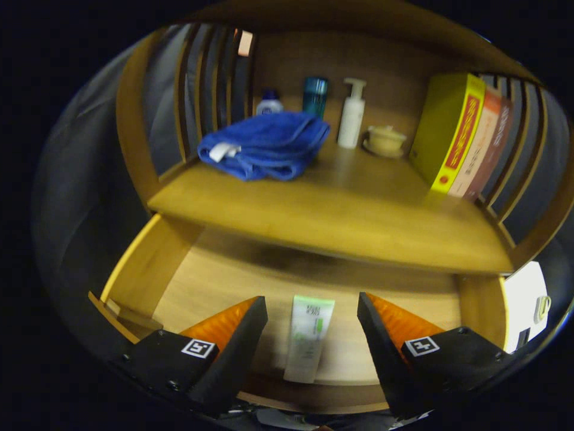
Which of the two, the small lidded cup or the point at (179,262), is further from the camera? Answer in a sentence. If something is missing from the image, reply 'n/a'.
Of the two, the small lidded cup and the point at (179,262), the farther is the small lidded cup.

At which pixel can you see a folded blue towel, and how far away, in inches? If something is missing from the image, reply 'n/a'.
(263,143), 10in

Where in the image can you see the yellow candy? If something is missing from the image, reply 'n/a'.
n/a

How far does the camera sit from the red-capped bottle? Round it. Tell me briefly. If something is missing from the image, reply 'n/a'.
n/a

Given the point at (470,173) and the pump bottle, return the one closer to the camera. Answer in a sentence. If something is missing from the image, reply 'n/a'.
Of the pump bottle and the point at (470,173), the one nearer the lens is the point at (470,173).

